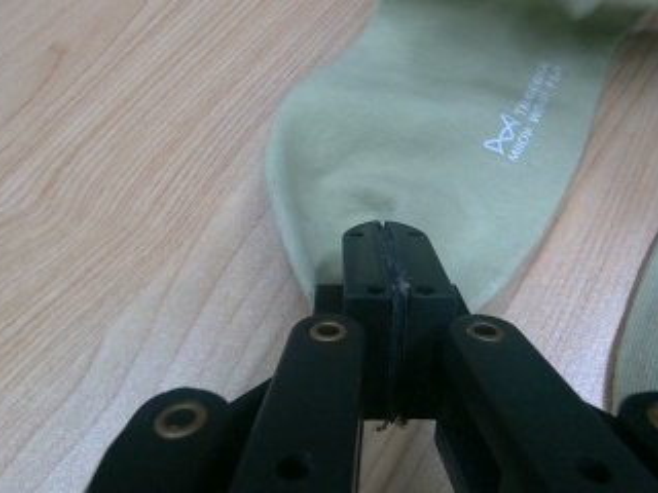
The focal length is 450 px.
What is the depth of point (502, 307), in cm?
10.3
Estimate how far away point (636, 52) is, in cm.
14.4
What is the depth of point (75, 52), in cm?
16.0
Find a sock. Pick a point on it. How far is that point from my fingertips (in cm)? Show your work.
Where the fingertips would meet: at (377, 276), depth ≈ 11.4 cm
Sock: at (430, 130), depth ≈ 11.7 cm
Ahead = object depth - fingertip depth = 11.7 - 11.4 = 0.3 cm
Right of the fingertips ≈ 1.4 cm
Down from the fingertips ≈ -3.8 cm
Straight-line distance = √(ahead² + right² + down²) = √(0.3² + 1.4² + (-3.8)²) = 4.1 cm
